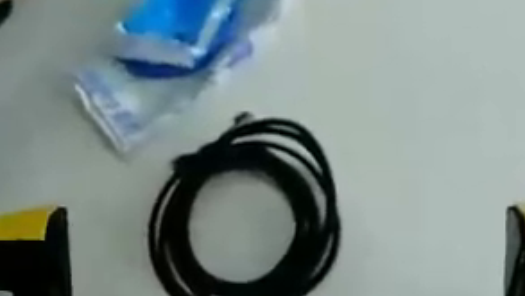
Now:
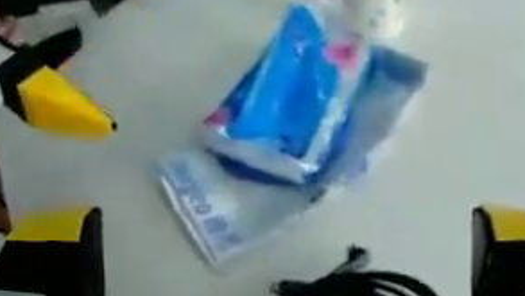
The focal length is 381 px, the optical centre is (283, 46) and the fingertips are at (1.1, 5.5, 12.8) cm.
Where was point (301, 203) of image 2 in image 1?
[195, 87]
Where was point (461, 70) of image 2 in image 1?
out of view
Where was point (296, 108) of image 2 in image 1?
[188, 10]
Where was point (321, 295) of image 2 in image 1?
[213, 162]
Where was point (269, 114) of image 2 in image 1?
[164, 15]
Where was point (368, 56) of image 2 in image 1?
out of view
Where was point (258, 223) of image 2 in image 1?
[159, 110]
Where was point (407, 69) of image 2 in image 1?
out of view
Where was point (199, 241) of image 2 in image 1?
[109, 132]
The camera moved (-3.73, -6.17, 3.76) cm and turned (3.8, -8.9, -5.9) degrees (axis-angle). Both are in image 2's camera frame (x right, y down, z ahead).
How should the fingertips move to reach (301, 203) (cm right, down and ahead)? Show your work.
In image 1: (195, 87)
Lens distortion: too large to triangulate
Estimated depth ~ 23.7 cm
Right of the camera ~ 1.2 cm
Down from the camera ~ 10.4 cm
Offset = (right, down, depth) - fingertips = (1.2, 10.4, 23.7) - (1.1, 5.5, 12.8) = (0.1, 4.9, 10.9) cm
Between the fingers? no
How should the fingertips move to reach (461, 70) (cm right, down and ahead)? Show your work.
In image 1: out of view, so can't triangulate
Estimated depth ~ 29.5 cm
Right of the camera ~ 14.9 cm
Down from the camera ~ 2.0 cm
Offset = (right, down, depth) - fingertips = (14.9, 2.0, 29.5) - (1.1, 5.5, 12.8) = (13.8, -3.5, 16.7) cm
Between the fingers? no
